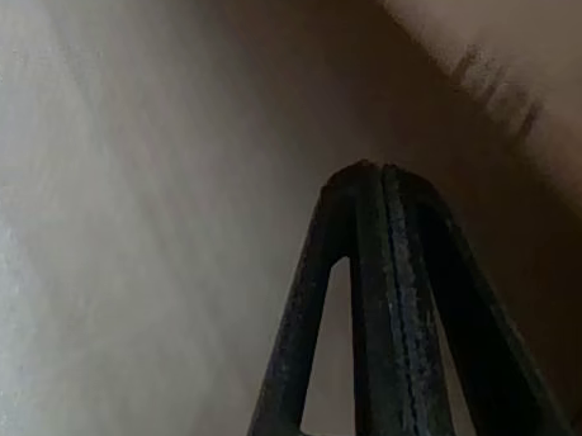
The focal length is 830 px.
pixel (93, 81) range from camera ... 17.0 centimetres
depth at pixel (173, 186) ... 17.6 centimetres
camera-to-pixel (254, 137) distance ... 19.1 centimetres
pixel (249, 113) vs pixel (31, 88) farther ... pixel (249, 113)
